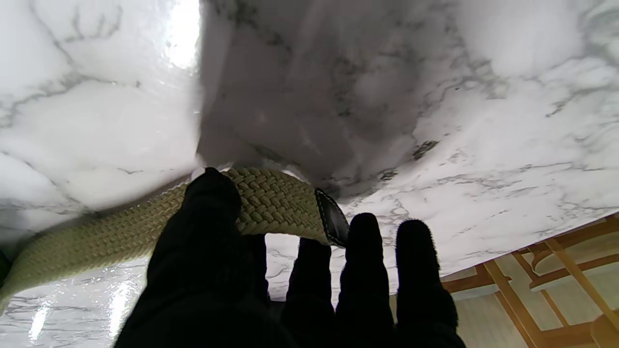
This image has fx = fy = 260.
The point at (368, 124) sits 11.8 centimetres from the camera.
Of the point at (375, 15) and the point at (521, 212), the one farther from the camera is the point at (521, 212).
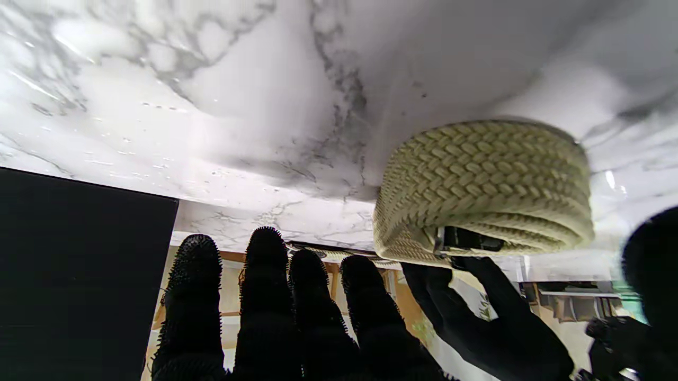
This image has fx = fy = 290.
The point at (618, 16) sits 6.1 centimetres from the camera.
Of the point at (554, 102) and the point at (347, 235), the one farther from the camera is the point at (347, 235).
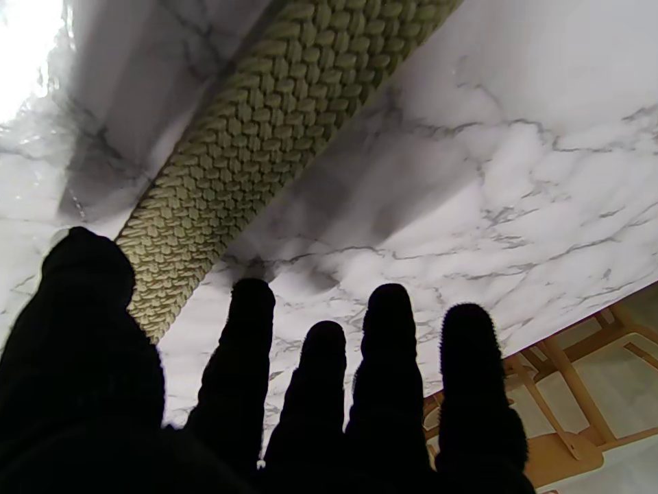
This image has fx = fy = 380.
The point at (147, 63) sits 8.4 centimetres from the camera.
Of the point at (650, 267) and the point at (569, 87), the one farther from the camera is the point at (650, 267).
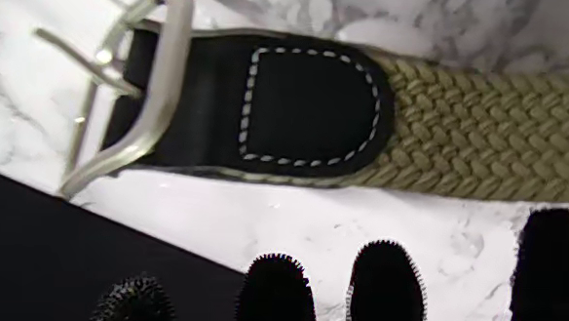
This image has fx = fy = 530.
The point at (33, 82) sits 16.2 centimetres from the camera.
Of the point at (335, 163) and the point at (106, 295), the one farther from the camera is the point at (106, 295).
